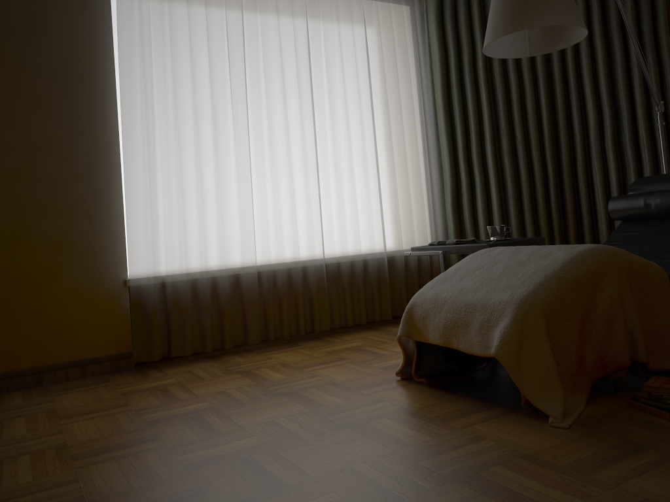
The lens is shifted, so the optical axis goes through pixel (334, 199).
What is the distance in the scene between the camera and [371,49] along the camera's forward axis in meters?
3.93

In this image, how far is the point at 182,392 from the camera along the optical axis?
2499mm

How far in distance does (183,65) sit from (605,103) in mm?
2686

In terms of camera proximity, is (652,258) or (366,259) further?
(366,259)

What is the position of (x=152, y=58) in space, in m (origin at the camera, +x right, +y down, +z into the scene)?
(-1.01, -0.78, 3.19)

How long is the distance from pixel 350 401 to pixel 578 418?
0.79 metres

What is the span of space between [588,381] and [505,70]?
101 inches

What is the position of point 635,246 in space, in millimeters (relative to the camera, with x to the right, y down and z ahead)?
(1449, 227, 2785)

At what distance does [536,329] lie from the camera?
184cm

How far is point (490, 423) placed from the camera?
180cm

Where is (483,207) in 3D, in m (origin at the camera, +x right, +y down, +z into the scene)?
(1.01, 0.06, 3.93)

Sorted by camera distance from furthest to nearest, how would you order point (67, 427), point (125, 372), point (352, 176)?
point (352, 176) → point (125, 372) → point (67, 427)

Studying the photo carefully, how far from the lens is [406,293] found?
3.85 meters

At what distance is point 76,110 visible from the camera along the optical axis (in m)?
3.04

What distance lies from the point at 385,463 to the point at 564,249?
3.45 feet

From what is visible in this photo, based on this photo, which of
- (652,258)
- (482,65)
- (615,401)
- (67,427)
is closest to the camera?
(615,401)

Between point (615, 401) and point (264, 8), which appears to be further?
point (264, 8)

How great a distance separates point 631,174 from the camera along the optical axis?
3727mm

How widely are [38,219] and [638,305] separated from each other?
2.74 meters

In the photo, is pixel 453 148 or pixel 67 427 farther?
pixel 453 148

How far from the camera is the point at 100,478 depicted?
5.34ft

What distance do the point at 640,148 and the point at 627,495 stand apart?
2.95 meters

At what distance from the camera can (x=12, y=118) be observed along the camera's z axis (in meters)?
2.89
